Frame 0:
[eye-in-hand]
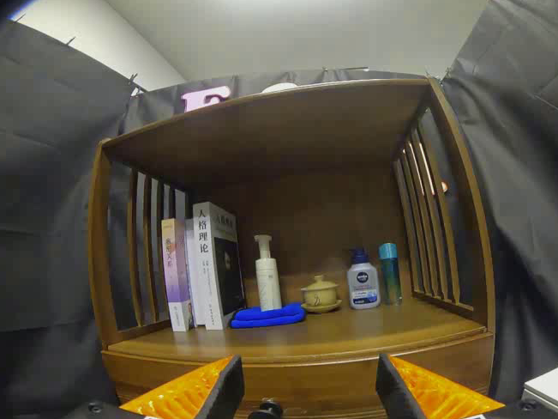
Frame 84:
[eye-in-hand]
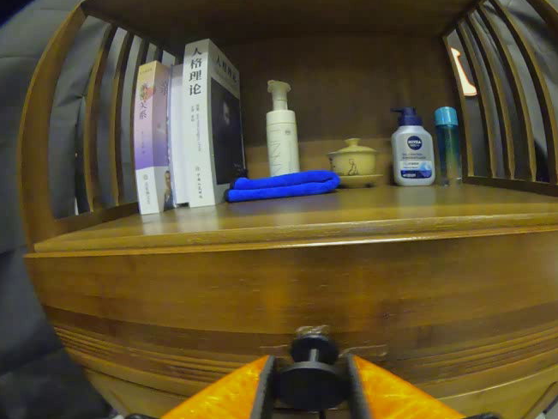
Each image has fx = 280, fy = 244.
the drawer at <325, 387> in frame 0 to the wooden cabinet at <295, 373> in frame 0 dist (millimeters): 38
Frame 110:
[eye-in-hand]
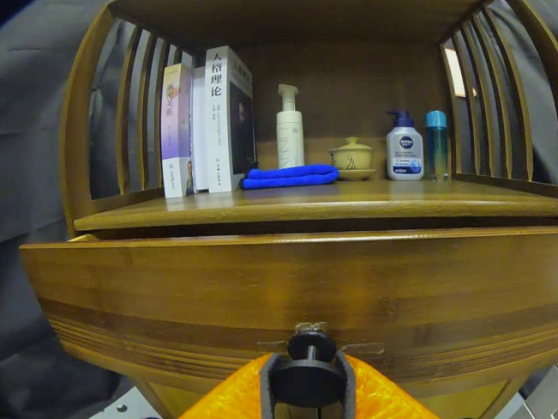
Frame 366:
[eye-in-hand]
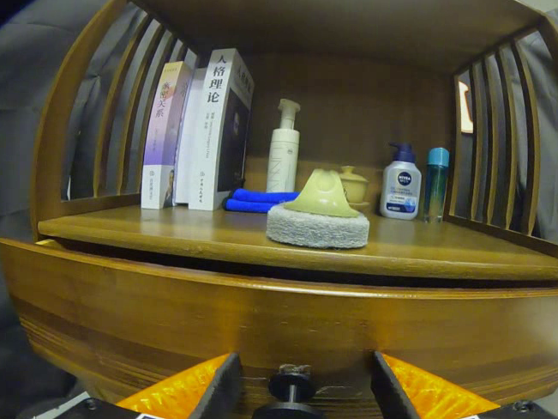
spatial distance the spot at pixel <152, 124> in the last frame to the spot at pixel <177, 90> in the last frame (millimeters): 64
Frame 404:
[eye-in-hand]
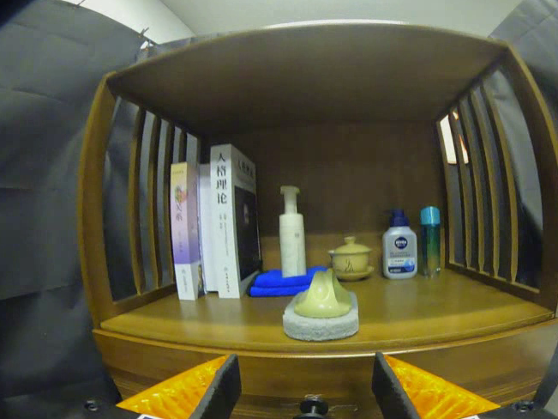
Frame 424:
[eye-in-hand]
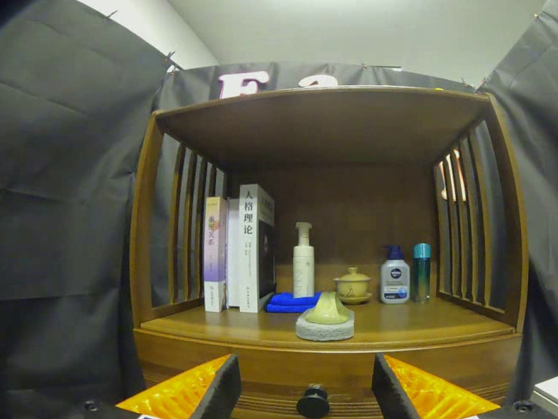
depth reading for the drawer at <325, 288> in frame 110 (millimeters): 136
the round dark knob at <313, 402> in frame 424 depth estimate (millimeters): 227
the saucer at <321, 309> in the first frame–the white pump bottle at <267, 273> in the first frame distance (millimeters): 137
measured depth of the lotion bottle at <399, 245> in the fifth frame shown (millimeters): 456
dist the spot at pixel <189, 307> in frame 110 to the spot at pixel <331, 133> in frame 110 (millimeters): 472
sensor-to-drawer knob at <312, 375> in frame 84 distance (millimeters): 100
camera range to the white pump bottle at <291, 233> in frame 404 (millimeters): 480
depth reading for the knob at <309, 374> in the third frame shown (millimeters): 99
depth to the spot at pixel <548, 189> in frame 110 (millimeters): 204
